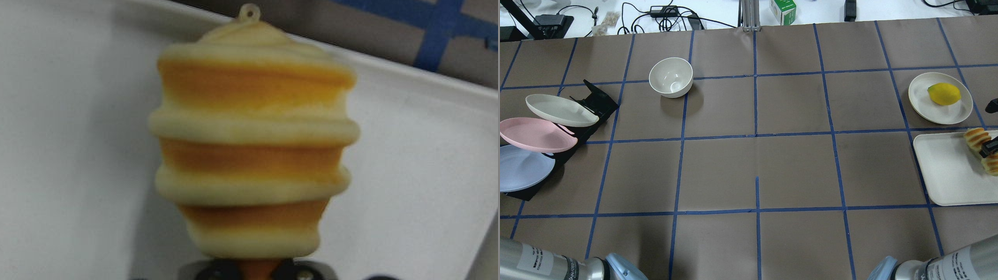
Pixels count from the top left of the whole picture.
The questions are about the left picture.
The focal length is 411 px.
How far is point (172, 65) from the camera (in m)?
0.112
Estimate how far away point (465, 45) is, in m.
0.156
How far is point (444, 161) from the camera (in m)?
0.165
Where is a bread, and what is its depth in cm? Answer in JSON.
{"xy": [252, 149], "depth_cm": 10.7}
